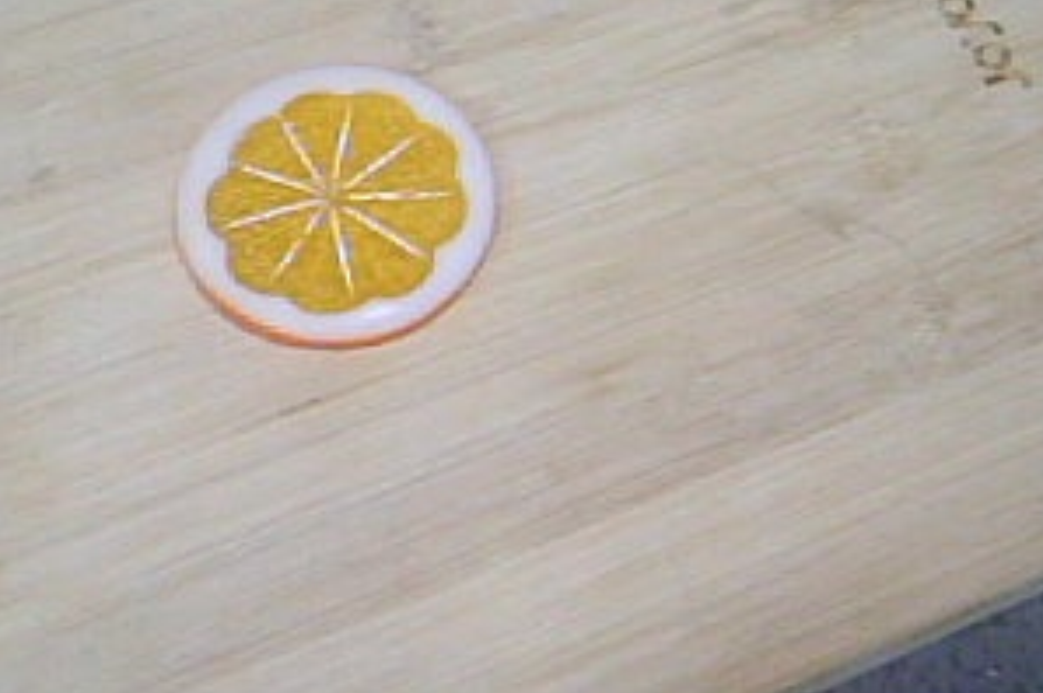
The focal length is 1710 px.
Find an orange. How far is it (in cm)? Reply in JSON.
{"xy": [334, 197], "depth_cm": 30.9}
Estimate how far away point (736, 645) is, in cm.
27.3
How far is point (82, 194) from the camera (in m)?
0.31
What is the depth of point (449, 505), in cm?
28.2
